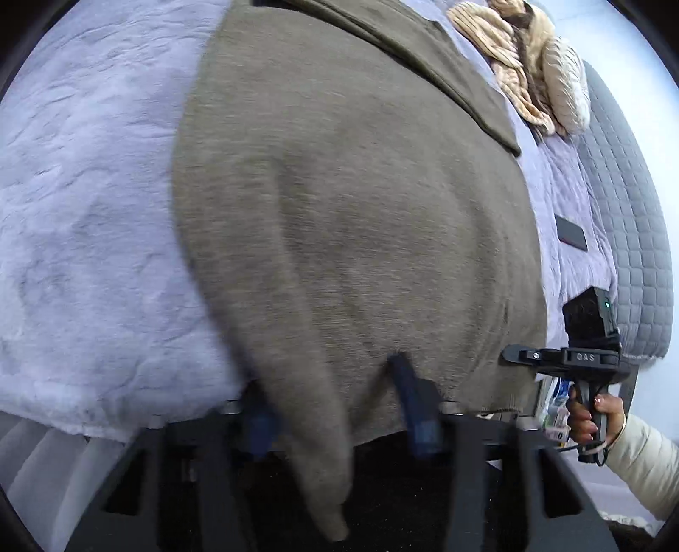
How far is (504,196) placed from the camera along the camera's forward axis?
207 mm

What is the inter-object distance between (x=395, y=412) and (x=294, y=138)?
12.9cm

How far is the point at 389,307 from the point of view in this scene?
0.107m

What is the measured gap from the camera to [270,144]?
0.084m

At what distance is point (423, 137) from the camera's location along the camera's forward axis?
0.455 feet

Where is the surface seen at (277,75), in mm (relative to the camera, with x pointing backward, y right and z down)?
(-91, -30, -101)

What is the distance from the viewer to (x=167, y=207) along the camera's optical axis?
0.073 metres

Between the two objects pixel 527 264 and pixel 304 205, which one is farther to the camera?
pixel 527 264

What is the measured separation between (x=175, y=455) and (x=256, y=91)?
0.140 m

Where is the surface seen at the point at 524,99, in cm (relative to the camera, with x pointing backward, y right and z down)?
(-40.7, 46.6, -48.3)

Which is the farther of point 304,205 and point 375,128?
point 375,128

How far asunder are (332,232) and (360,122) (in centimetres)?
6.3

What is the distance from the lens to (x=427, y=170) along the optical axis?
0.133 m

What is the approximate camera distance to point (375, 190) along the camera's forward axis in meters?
0.105

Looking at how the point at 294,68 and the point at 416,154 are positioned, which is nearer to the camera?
the point at 294,68

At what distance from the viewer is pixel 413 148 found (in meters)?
0.129

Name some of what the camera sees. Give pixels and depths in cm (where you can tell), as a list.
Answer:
- dark phone (572,231)
- pale lavender fleecy blanket (85,221)
- plain olive-grey knit garment (356,221): 9.9 cm
- grey quilted headboard (627,221)

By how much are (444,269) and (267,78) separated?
0.423ft
